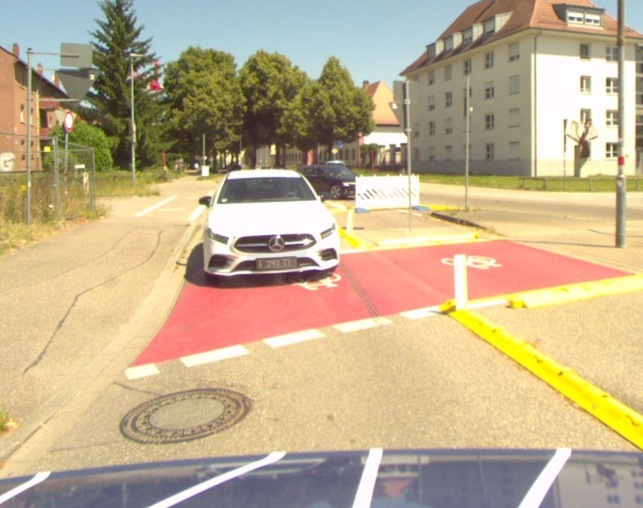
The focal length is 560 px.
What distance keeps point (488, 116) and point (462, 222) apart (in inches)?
1489

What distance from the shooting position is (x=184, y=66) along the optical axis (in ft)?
251

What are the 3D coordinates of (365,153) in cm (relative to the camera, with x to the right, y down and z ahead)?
(668, -1438, 7790)

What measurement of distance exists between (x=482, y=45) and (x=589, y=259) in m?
42.0

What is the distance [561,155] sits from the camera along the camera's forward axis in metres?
42.0

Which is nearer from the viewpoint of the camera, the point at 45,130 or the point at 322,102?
the point at 322,102

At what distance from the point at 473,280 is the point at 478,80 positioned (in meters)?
45.1

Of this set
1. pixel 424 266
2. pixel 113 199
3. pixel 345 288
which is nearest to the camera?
pixel 345 288

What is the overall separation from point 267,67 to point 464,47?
105ft

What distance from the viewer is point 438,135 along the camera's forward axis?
56432 mm

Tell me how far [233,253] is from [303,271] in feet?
3.03

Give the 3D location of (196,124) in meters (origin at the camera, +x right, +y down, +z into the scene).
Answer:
(-14.27, -15.27, 65.38)

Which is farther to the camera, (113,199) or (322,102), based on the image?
(322,102)

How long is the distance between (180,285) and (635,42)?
47.7 metres

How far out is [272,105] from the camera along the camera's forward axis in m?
73.3

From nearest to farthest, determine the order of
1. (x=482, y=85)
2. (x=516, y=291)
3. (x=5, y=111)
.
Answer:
(x=516, y=291), (x=5, y=111), (x=482, y=85)

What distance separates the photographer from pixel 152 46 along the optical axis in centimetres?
5313

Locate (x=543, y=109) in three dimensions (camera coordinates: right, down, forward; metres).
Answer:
(17.66, -11.24, 40.97)

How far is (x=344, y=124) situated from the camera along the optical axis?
51.4 metres

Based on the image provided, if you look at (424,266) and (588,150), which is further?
(588,150)

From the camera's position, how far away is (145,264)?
9.42 meters

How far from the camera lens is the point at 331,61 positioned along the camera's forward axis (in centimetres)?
4901

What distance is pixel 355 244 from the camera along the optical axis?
1091cm
